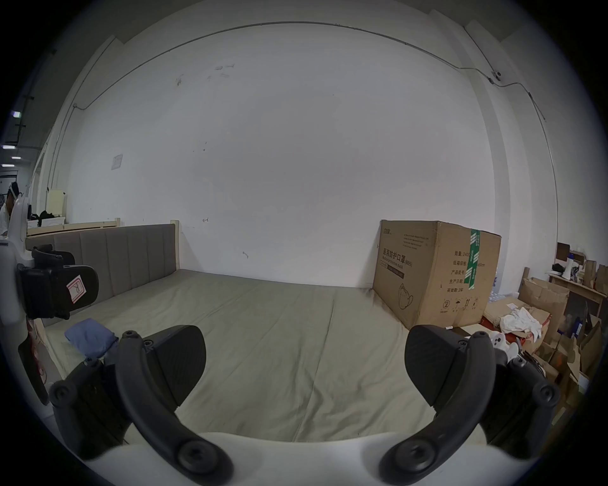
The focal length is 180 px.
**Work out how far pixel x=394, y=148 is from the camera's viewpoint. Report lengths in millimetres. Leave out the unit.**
1098

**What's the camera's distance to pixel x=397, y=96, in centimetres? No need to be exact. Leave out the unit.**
103

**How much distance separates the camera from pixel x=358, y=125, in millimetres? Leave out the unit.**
1086

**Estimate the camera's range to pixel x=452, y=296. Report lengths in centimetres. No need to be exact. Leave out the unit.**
61

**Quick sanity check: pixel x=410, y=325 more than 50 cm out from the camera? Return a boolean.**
True

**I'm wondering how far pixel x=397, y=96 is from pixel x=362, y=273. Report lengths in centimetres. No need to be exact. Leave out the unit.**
150

